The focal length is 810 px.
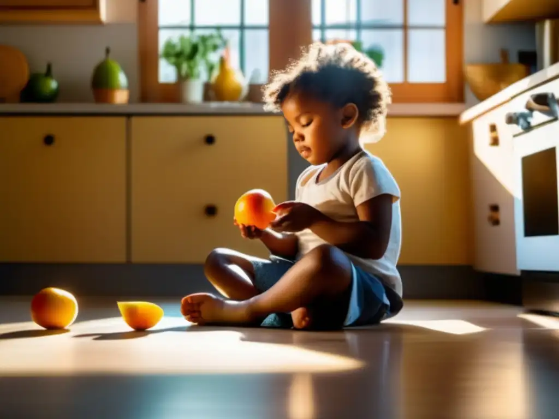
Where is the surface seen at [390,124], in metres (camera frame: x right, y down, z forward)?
(0.43, -0.33, 3.16)

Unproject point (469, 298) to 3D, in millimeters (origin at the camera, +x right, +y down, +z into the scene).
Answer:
(752, 353, 3199)

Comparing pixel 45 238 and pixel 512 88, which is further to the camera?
pixel 45 238

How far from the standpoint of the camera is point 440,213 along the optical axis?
316 centimetres

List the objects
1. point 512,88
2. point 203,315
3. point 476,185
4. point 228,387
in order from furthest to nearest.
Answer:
point 476,185, point 512,88, point 203,315, point 228,387

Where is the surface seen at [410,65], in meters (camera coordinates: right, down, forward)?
(0.58, -0.63, 3.57)

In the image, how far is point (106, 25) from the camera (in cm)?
355

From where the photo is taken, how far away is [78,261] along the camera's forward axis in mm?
3189

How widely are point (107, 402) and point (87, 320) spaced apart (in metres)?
1.22

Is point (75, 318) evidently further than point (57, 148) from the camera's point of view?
No

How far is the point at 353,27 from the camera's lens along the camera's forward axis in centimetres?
362

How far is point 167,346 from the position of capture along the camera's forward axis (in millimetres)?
1394

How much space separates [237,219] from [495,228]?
4.33ft

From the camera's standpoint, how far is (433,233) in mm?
3152

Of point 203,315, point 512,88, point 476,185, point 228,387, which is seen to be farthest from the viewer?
point 476,185

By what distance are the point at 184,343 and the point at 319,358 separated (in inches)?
12.3

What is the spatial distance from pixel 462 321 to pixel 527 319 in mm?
171

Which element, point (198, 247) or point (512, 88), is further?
point (198, 247)

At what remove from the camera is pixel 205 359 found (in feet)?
3.92

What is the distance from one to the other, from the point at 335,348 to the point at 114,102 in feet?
7.20

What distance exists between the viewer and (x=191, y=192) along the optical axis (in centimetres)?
318

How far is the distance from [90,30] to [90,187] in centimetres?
80

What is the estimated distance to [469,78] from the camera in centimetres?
337
